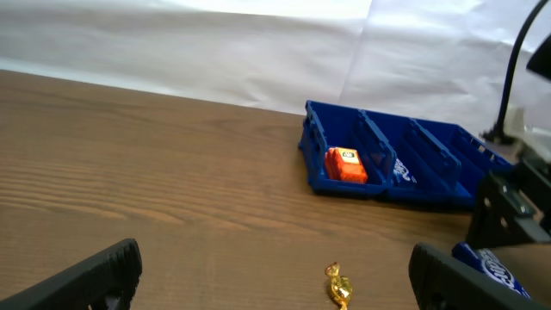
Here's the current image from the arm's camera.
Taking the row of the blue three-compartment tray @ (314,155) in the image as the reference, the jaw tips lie below it.
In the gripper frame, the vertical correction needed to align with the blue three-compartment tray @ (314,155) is 11.0 cm down.
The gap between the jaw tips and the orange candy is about 31.6 cm.
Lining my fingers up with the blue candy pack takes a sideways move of 24.1 cm to the right.
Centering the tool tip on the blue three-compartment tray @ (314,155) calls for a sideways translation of 4.7 cm to the right.
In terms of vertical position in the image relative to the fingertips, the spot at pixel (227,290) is further down.
